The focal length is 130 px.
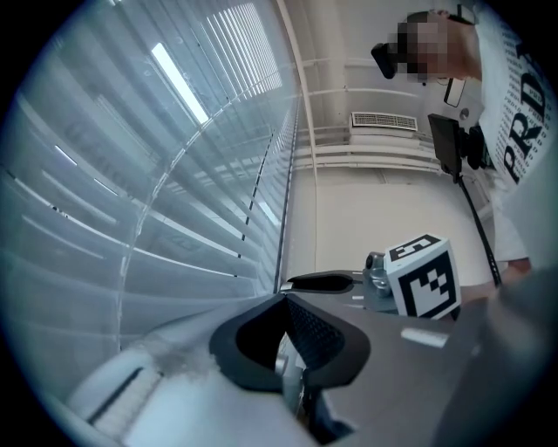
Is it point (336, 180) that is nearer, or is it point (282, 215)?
point (282, 215)

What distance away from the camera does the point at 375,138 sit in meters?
1.307

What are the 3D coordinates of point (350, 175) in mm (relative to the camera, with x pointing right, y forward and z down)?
(1043, 1828, -747)

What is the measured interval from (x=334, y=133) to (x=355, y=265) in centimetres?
179.1

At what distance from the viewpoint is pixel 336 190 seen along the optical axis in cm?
174.3

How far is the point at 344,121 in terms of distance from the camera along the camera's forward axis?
148.6 centimetres

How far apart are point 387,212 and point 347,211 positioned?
0.583 metres

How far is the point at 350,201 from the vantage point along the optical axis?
5.392ft

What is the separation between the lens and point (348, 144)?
162.3 cm

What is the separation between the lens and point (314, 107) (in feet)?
4.520

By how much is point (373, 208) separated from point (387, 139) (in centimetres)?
95.4

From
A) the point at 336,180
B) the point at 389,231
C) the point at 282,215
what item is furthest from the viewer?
the point at 336,180

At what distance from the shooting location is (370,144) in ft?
4.481

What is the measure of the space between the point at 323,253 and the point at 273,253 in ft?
4.527

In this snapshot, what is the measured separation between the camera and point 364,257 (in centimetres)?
133.7

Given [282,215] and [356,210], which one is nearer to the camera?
[282,215]

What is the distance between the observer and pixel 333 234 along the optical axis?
150.5 cm

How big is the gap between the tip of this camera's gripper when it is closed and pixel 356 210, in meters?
1.764

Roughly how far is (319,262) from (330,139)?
67.12 inches

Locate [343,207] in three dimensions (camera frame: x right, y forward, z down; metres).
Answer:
(0.808, 1.624, -0.224)

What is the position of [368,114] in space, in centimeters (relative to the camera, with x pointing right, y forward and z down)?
(105.5, 115.8, -134.5)

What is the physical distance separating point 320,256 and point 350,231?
0.482 m

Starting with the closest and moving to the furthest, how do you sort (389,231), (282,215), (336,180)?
(282,215) → (389,231) → (336,180)

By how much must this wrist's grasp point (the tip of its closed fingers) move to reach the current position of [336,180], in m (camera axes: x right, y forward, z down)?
(0.805, 1.708, -0.710)
